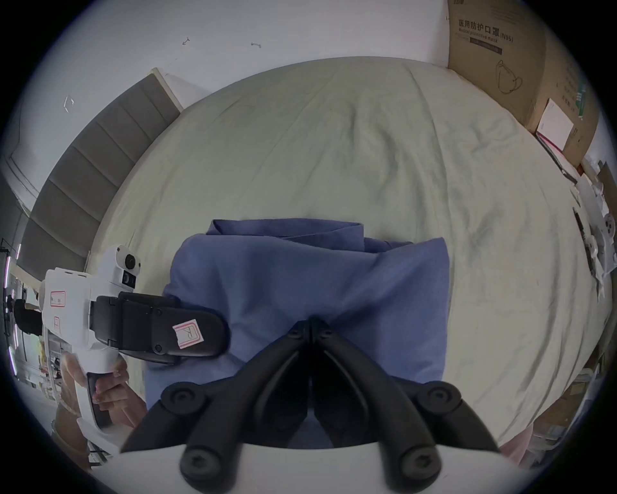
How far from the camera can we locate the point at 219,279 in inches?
5.78

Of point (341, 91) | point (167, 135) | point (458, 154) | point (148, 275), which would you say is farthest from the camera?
point (167, 135)

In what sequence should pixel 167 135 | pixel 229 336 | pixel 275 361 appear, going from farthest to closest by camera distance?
1. pixel 167 135
2. pixel 229 336
3. pixel 275 361

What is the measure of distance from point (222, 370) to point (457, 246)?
8.91 inches

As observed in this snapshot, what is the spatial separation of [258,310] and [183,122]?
0.791 metres

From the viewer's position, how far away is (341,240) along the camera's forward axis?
14.5 cm

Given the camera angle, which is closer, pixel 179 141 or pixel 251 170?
pixel 251 170

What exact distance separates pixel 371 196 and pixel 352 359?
0.138m

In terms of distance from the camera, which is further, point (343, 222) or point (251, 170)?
point (251, 170)

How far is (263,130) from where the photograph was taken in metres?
0.258

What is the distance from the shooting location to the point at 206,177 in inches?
9.35

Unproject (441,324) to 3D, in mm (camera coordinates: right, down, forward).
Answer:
(95, 55, 101)

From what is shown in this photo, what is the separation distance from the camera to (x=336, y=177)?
0.582 feet

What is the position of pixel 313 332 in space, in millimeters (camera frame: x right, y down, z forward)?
(3, 45, 89)

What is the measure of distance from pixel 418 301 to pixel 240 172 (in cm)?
24.2

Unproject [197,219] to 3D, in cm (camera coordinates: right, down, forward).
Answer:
(-14.0, -3.5, 20.2)

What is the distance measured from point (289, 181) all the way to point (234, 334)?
16.1 cm

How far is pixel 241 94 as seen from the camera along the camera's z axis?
434 mm

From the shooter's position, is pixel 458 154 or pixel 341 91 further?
pixel 341 91

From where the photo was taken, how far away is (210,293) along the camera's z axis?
0.483 feet

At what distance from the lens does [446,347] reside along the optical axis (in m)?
0.093

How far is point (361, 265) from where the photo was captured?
0.121m
